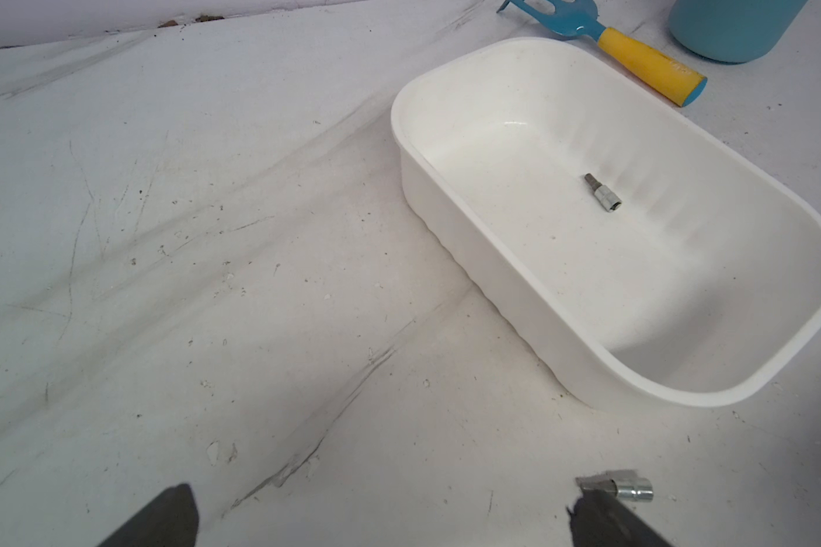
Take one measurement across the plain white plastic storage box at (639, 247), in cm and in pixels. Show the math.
Actual size ≈ 24.6 cm
Opposite edges: (453, 61), (769, 378)
Apparent size = sqrt((769 - 453)^2 + (378 - 61)^2) = 448 px
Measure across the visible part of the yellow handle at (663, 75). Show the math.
Actual size ≈ 10.2 cm
Opposite edges: (599, 39), (698, 95)
Apparent size = sqrt((698 - 599)^2 + (95 - 39)^2) = 114 px
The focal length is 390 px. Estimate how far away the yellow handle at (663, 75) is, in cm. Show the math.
Depth = focal length * actual size / apparent size = 390 * 10.2 / 114 = 34.9 cm
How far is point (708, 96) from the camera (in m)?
0.368
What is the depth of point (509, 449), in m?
0.217
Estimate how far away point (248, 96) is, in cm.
36.1
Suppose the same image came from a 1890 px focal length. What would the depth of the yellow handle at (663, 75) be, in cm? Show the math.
Depth = focal length * actual size / apparent size = 1890 * 10.2 / 114 = 169.1 cm
